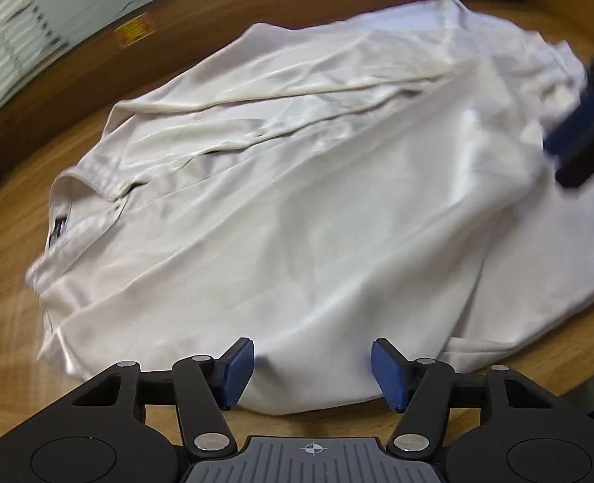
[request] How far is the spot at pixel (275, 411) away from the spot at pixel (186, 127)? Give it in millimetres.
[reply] 313 mm
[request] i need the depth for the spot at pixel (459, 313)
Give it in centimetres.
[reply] 17.7 cm
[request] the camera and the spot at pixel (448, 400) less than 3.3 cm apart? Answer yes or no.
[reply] no
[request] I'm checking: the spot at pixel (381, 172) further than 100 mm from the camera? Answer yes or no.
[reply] yes
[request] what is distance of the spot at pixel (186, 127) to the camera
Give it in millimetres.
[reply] 361 mm
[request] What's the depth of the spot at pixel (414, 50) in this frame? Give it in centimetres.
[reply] 35.6 cm
